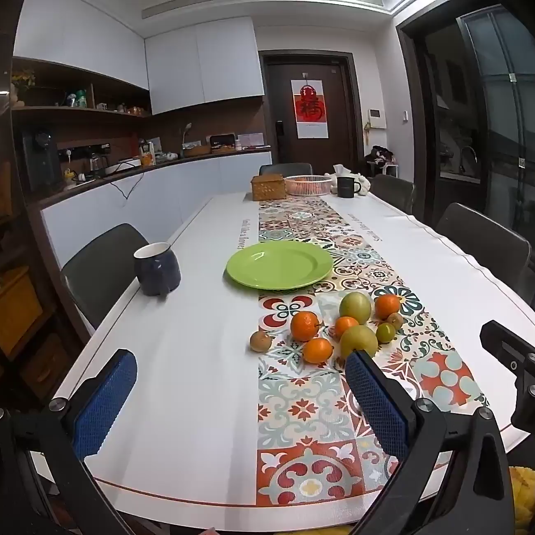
Operator: Which sits closer to the camera, the white basket @ (301, 184) or the green plate @ (283, 264), in this frame?
Robot: the green plate
Operator: Which sits closer to the camera, the black mug @ (155, 262) or the smaller green fruit @ (386, 333), in this frame?
Robot: the smaller green fruit
Operator: I'd like to know the width of the black mug @ (155, 262).
Robot: 8.5 centimeters
Operator: So how far is the green plate @ (283, 264) from the smaller green fruit @ (386, 333)?
Robot: 27.7 centimeters
Operator: The wicker box @ (267, 186) is how far from the camera?
Robot: 110.7 centimeters
